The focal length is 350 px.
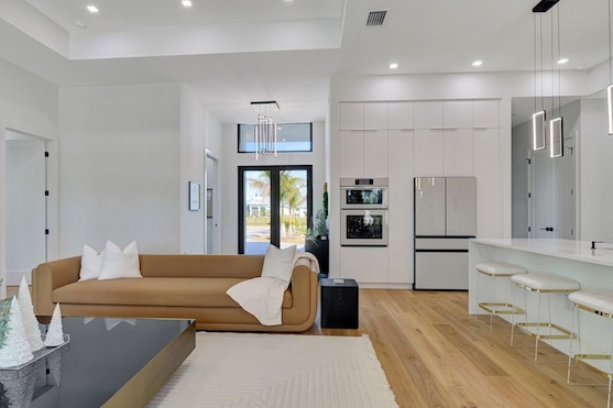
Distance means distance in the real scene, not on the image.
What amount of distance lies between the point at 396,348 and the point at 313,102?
5024 millimetres

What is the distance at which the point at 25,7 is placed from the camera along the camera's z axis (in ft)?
13.0

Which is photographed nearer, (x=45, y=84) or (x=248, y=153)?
(x=45, y=84)

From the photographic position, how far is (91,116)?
18.4 feet

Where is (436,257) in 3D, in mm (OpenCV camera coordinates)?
(1951, 822, 5387)

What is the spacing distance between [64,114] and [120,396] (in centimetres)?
562

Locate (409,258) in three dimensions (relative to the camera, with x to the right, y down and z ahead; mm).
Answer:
(1587, 856, 5485)

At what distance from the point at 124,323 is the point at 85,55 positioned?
3981 millimetres

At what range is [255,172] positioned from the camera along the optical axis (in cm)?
837

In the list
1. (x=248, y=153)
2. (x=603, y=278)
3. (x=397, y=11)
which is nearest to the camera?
(x=603, y=278)

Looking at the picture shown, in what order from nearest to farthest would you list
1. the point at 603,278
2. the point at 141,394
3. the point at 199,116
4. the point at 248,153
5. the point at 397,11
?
1. the point at 141,394
2. the point at 603,278
3. the point at 397,11
4. the point at 199,116
5. the point at 248,153

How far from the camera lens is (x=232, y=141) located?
8.31 m

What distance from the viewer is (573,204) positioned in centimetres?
572

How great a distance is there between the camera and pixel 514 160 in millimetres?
7195

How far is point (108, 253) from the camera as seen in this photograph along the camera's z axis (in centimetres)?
371

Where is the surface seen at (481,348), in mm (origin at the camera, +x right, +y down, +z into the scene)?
(1513, 1255, 3090)

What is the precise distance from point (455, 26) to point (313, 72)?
1.96 metres

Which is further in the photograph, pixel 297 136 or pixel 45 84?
pixel 297 136

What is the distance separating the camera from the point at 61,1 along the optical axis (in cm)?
400

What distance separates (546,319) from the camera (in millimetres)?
3224

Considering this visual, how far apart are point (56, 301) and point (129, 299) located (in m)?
0.73

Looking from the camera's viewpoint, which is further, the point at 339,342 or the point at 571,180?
the point at 571,180

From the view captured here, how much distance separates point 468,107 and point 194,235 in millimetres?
4941
